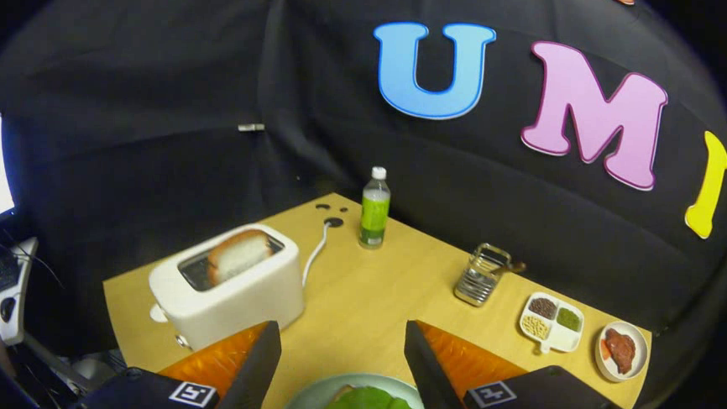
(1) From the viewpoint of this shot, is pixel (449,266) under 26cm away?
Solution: no
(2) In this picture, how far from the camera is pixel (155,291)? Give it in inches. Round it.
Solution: 10
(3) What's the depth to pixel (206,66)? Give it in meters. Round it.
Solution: 0.73
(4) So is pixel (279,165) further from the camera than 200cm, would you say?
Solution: no
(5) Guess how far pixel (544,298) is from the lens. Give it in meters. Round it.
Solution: 0.46
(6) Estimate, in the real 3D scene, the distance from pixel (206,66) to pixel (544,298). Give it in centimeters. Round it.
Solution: 124
